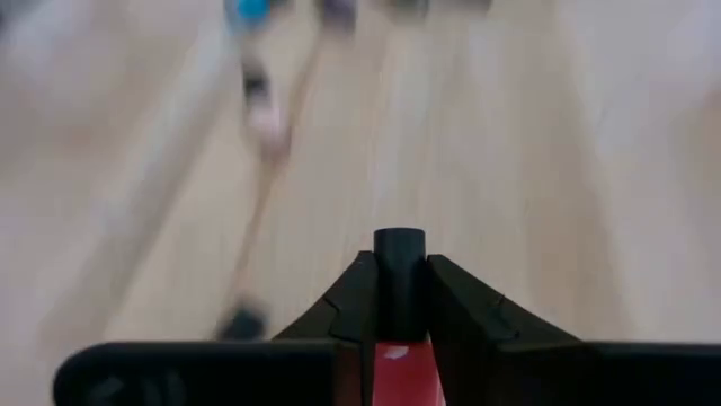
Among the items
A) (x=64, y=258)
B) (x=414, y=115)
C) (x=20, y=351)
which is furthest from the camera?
(x=414, y=115)

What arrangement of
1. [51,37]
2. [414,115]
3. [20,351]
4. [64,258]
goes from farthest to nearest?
1. [51,37]
2. [414,115]
3. [64,258]
4. [20,351]

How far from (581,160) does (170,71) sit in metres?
0.290

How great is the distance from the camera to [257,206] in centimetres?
20.1

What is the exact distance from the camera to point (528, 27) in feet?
1.045

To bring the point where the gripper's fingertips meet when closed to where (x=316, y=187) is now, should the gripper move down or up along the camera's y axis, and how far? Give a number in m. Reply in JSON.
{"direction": "up", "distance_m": 0.028}

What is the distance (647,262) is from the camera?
0.196 meters

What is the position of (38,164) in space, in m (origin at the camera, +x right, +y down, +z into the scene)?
(-0.188, -0.023, 0.208)

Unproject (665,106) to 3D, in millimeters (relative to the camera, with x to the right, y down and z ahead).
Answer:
(228, -73, 270)

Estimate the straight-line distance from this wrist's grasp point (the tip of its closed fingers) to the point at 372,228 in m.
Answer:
0.090

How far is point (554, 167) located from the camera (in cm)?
23.0

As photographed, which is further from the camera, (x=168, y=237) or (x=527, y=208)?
(x=527, y=208)

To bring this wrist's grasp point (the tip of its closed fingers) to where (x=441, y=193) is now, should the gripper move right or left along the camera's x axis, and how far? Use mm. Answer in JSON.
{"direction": "right", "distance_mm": 36}

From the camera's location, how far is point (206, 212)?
0.649ft

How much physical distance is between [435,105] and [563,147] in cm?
9.0

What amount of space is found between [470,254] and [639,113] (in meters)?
0.188

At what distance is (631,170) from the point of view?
0.233 m

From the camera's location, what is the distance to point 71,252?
0.180 meters

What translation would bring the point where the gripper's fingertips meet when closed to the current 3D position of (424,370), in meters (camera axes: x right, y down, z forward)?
(0.006, 0.025, -0.014)

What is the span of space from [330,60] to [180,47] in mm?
115

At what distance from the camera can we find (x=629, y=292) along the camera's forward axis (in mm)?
185

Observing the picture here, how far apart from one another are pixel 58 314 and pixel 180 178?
0.282ft

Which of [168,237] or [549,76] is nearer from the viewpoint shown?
[168,237]

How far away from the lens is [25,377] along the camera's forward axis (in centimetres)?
14.9

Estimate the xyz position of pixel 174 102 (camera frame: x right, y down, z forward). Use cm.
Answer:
(-12.7, -6.9, 24.2)

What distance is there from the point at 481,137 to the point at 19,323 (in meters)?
0.265

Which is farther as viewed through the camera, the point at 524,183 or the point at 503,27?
the point at 503,27
